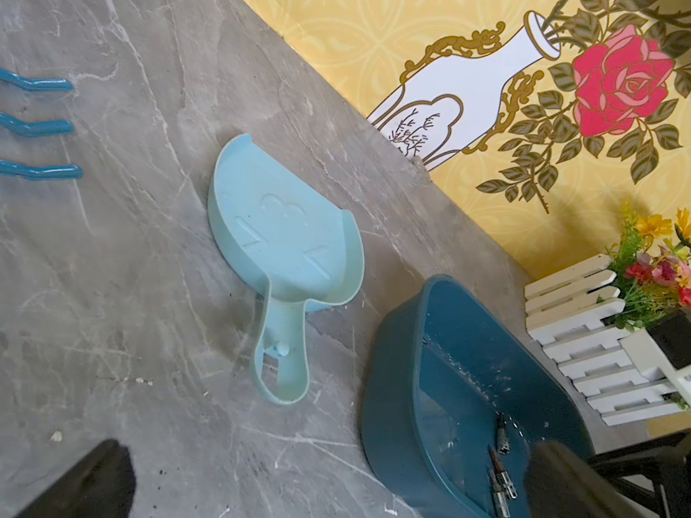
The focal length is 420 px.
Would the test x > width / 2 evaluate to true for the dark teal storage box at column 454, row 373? yes
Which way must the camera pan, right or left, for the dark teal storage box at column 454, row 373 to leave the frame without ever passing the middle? left
